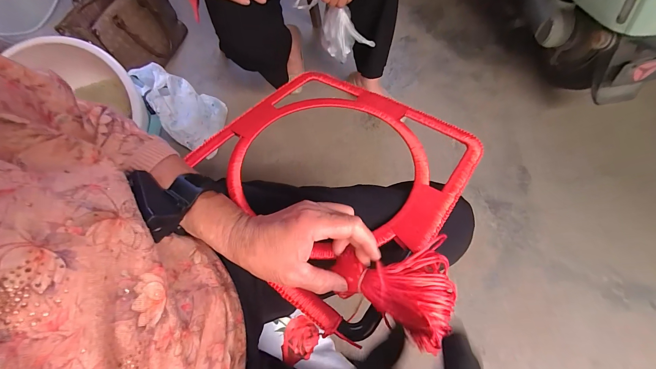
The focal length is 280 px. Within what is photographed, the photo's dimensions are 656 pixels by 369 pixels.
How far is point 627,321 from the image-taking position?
2.587ft

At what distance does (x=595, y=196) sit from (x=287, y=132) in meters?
1.049

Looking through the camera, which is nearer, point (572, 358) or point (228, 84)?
point (572, 358)

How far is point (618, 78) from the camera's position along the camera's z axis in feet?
2.545

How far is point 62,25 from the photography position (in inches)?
32.24

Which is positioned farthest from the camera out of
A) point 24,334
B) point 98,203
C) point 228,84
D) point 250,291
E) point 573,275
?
point 228,84

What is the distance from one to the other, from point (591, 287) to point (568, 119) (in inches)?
22.94

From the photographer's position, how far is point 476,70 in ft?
3.411

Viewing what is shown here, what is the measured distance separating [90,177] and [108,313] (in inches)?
4.10

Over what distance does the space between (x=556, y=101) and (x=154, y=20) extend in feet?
4.743

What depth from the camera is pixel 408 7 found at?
1209mm

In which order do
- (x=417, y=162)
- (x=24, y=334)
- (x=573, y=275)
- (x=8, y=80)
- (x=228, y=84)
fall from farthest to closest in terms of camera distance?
(x=228, y=84), (x=573, y=275), (x=417, y=162), (x=8, y=80), (x=24, y=334)

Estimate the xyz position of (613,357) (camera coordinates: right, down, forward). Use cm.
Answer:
(77.3, 46.9, 75.8)

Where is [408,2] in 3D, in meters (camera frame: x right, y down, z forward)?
(0.348, -0.788, 1.216)

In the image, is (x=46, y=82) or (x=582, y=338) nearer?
(x=46, y=82)

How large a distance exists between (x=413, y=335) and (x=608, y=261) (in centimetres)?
98.7

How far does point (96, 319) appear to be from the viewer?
0.173m

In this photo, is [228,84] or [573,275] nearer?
[573,275]

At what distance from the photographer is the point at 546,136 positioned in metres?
0.993

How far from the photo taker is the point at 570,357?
0.754 m

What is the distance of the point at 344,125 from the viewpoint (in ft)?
3.246

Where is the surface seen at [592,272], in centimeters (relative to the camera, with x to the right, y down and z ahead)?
(78.9, 26.4, 83.7)

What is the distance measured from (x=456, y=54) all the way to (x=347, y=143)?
57.7cm
